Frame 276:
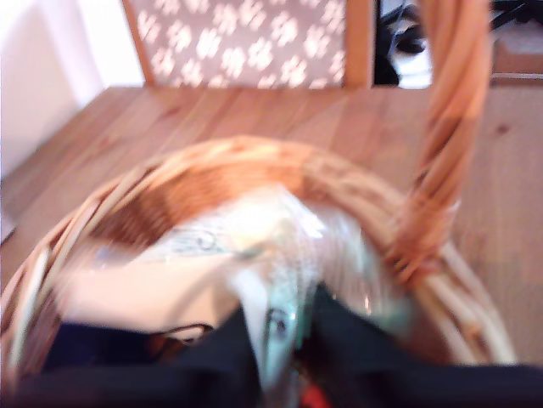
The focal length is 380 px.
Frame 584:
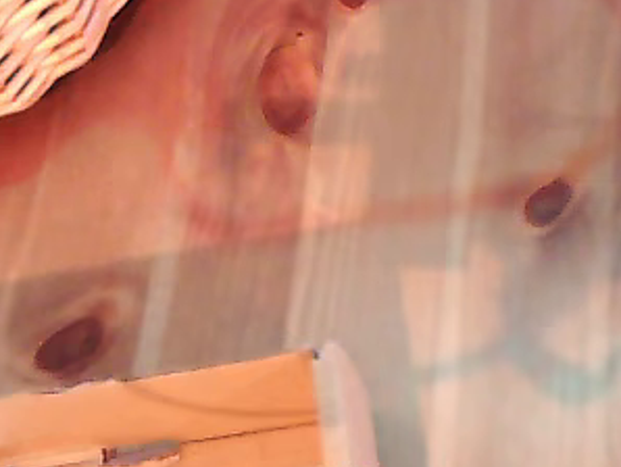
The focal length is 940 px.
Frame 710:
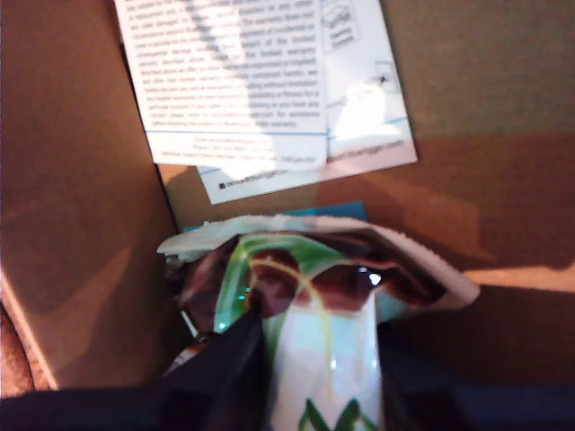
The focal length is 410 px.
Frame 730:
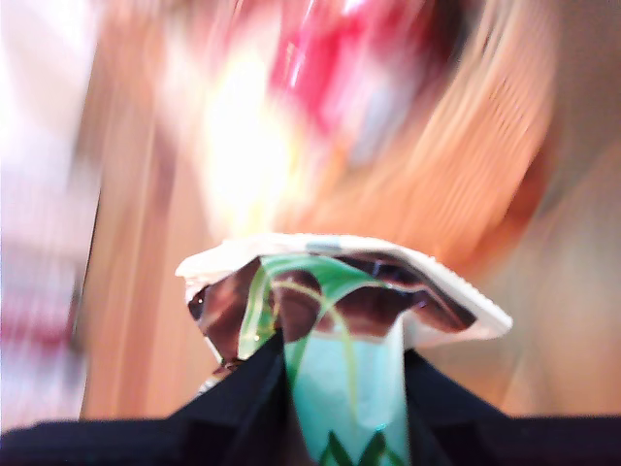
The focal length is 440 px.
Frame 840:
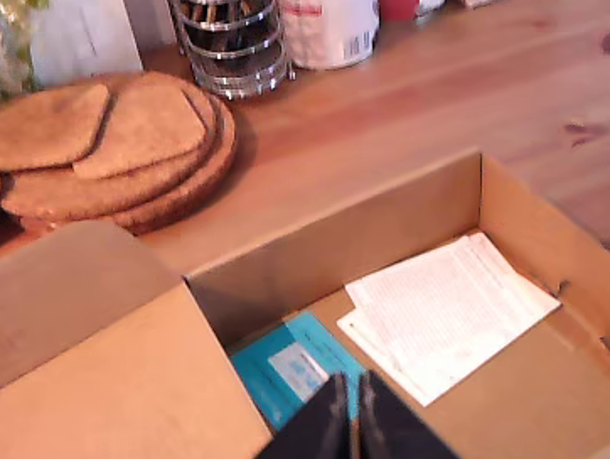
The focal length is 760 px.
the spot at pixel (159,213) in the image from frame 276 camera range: 22 cm.
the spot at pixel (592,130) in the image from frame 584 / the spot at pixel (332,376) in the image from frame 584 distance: 13 cm.
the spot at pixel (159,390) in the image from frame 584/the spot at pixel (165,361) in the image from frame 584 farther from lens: The spot at pixel (165,361) in the image from frame 584.
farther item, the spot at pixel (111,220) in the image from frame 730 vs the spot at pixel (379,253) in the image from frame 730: The spot at pixel (111,220) in the image from frame 730.
